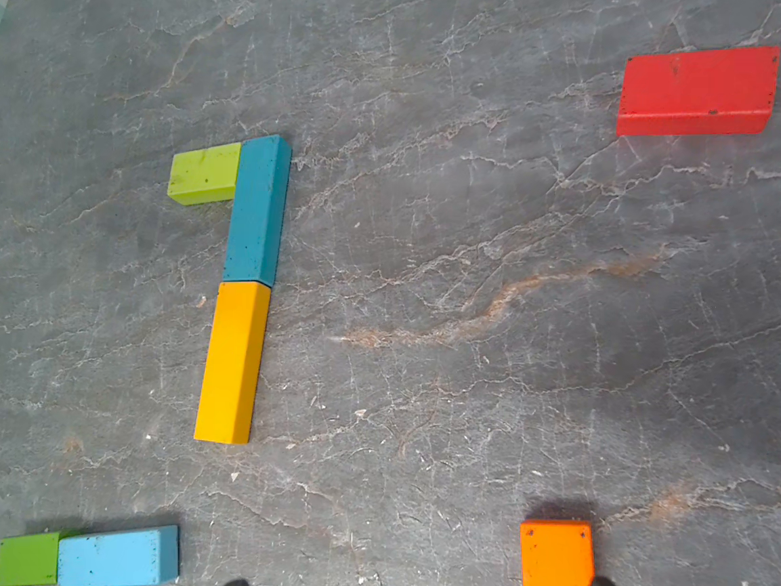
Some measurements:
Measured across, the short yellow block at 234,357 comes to 3 cm.
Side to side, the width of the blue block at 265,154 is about 3 cm.
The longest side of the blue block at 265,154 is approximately 9 cm.
